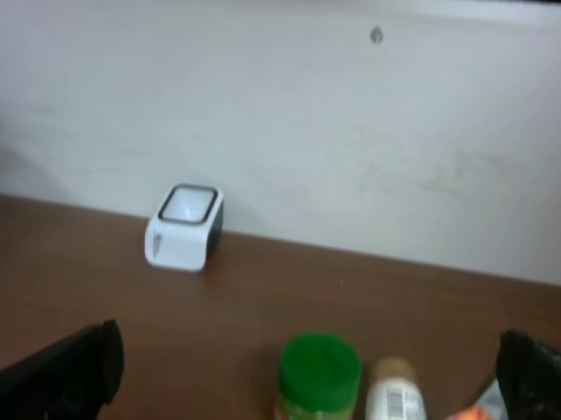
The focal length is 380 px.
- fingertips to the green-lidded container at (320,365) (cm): 22.4
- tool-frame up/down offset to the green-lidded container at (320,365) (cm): down: 16.7
